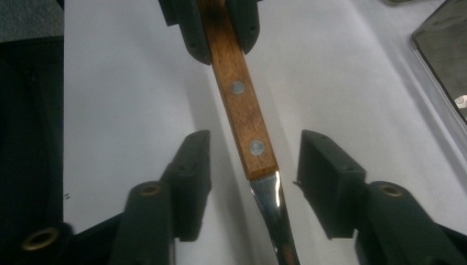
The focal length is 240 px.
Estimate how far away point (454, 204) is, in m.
0.136
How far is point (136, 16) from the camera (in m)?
0.165
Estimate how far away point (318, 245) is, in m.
0.124
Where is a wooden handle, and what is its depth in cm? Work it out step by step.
Location: (229, 64)
Edge pixels: (221, 91), (251, 82)
Size in pixels = sqrt((251 - 221)^2 + (91 - 82)^2) = 31 px
Actual size ≈ 1.3 cm
Distance from the camera = focal length * actual size / size in pixels = 240 * 1.3 / 31 = 10.1 cm
